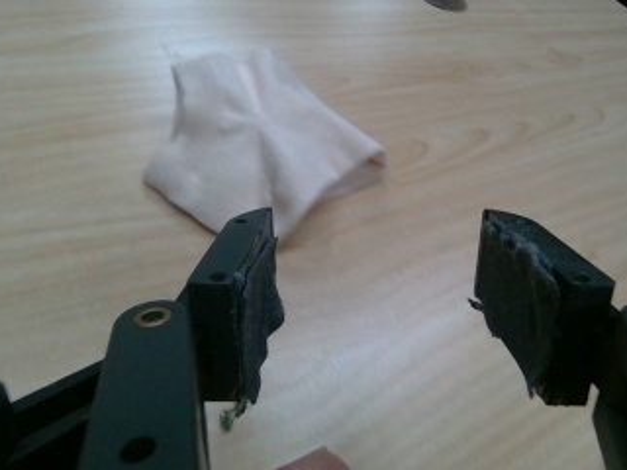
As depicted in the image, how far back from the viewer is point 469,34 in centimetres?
33.3

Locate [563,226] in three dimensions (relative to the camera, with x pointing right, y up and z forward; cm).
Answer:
(13.4, 0.5, 21.9)

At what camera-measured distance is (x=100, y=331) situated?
14.5cm

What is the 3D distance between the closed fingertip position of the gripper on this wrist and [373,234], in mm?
80

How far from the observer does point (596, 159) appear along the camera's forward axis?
10.38 inches

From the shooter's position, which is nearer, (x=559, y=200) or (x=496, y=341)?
(x=496, y=341)

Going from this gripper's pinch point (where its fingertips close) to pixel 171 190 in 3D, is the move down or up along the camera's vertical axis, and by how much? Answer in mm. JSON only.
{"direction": "up", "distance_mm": 26}

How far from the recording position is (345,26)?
11.80 inches

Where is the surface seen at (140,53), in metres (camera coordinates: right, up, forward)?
(-0.094, 0.099, 0.236)

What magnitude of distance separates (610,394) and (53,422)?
0.286 ft

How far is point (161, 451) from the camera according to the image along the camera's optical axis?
4.7cm

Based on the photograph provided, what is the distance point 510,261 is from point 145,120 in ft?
0.595

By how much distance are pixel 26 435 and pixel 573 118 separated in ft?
1.100

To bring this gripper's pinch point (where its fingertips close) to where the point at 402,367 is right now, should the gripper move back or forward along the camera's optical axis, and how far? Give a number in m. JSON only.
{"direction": "forward", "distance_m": 0.044}

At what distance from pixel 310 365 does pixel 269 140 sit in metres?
0.093

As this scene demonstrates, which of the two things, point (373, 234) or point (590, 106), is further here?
point (590, 106)

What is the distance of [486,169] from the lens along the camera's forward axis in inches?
9.26

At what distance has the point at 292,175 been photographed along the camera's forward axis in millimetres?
175

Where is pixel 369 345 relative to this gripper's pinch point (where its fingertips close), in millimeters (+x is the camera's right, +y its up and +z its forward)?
(6, -34, 46)

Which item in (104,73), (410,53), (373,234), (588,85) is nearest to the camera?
(373,234)

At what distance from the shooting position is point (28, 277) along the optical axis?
151 millimetres

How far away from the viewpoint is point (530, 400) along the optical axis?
157 mm

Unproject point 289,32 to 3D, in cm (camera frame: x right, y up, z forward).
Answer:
(-1.6, 13.3, 27.9)

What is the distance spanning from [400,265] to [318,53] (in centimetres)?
16.0

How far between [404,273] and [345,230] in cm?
3.2

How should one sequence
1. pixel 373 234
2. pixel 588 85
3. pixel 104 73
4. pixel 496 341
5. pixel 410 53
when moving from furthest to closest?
pixel 588 85 > pixel 410 53 > pixel 104 73 > pixel 373 234 > pixel 496 341

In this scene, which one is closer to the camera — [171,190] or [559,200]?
[171,190]
